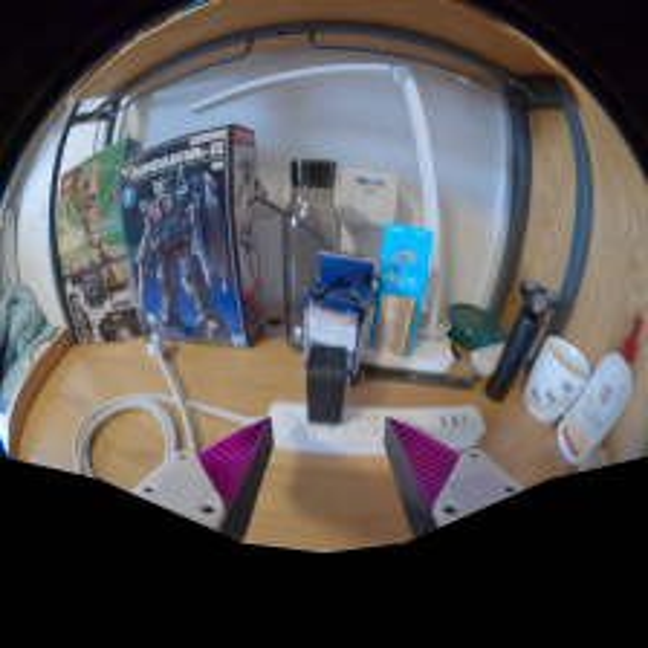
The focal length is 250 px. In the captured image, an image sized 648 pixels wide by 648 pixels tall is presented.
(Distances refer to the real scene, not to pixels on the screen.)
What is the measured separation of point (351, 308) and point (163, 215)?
25.7 cm

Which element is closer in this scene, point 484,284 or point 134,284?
point 134,284

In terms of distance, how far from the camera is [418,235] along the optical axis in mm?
238

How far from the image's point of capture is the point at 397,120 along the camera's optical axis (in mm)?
314

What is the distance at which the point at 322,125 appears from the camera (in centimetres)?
33.0

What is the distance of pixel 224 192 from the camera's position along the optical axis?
235 mm

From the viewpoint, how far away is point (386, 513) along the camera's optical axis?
0.539 ft

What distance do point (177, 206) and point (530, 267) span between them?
1.876ft

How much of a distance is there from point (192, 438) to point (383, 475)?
19.1 centimetres

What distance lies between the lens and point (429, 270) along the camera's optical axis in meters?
0.304

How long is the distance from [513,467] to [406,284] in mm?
251

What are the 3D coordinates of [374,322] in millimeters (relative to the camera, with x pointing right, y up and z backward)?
(63, 1, -317)

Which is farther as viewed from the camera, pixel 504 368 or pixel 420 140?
pixel 504 368

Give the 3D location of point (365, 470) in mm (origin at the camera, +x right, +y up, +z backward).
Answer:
(39, -137, -205)

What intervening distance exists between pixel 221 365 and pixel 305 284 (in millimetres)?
159

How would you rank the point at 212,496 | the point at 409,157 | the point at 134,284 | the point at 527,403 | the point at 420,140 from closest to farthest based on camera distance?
the point at 212,496 → the point at 420,140 → the point at 527,403 → the point at 134,284 → the point at 409,157

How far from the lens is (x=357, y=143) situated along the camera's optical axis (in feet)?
1.132

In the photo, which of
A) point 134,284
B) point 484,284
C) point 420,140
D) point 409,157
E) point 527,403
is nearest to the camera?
point 420,140

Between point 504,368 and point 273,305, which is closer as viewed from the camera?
point 504,368

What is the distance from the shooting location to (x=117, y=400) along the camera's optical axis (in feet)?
0.761

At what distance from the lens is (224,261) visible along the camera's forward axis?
28.4 cm

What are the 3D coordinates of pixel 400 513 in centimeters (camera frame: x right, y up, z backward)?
(6.5, -16.3, -16.2)

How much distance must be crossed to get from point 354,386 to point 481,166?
1.500 feet
